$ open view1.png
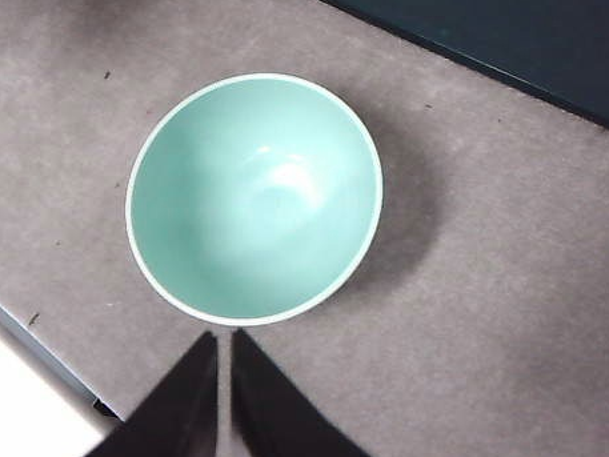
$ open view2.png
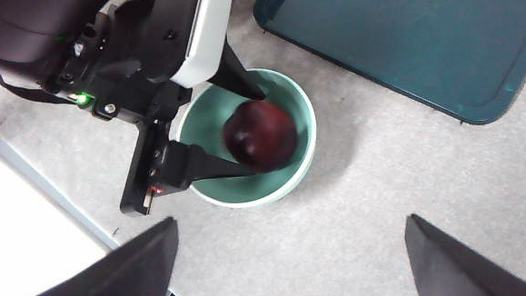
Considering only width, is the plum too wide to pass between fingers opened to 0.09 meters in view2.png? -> no
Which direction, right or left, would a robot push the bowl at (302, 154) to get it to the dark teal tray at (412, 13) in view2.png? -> right
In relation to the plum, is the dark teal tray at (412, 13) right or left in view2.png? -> right
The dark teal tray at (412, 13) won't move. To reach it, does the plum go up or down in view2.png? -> up
